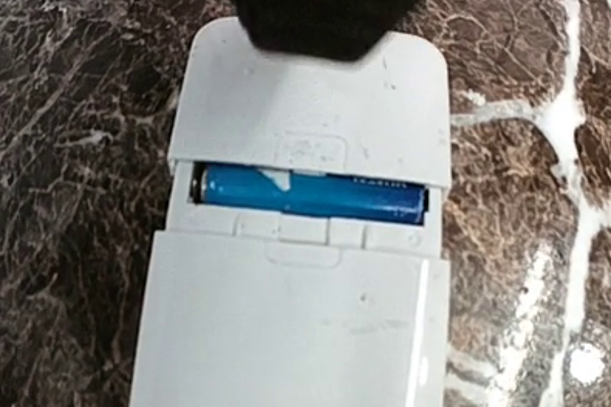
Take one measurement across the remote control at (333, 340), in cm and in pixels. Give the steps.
Physical size ≈ 5.3 cm
Edges: (142, 322), (445, 352)
Size in pixels = sqrt((445 - 142)^2 + (352 - 322)^2) = 304 px
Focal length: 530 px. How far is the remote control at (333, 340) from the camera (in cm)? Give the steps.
Distance from the camera = focal length * physical size / size in pixels = 530 * 5.3 / 304 = 9.2 cm
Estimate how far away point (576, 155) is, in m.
0.113
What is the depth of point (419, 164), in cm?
9.6
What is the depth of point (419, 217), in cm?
9.5
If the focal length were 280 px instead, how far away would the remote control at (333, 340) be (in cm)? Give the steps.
Distance from the camera = focal length * physical size / size in pixels = 280 * 5.3 / 304 = 4.9 cm
